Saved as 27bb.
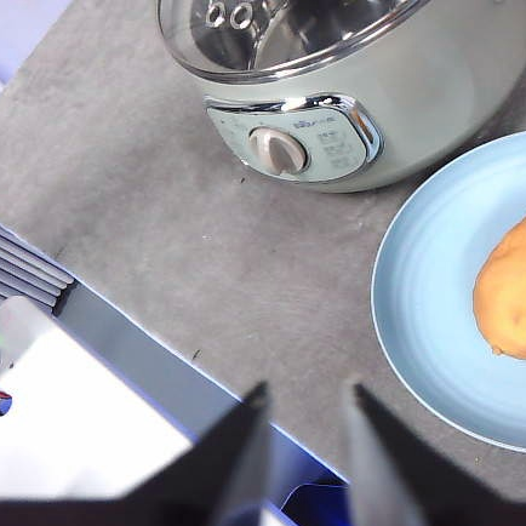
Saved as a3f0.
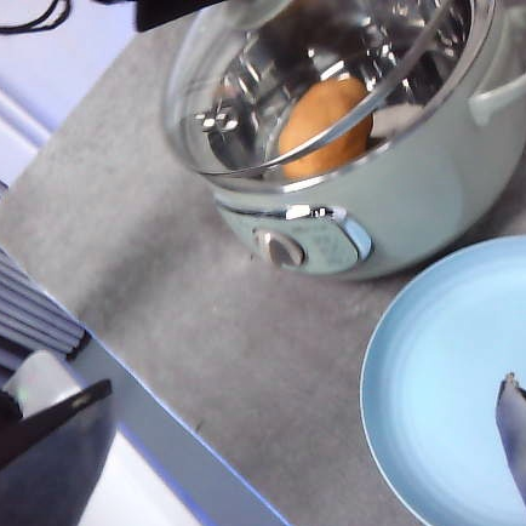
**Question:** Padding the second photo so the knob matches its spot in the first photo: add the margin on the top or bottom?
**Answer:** bottom

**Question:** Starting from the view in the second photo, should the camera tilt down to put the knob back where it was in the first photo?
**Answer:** yes

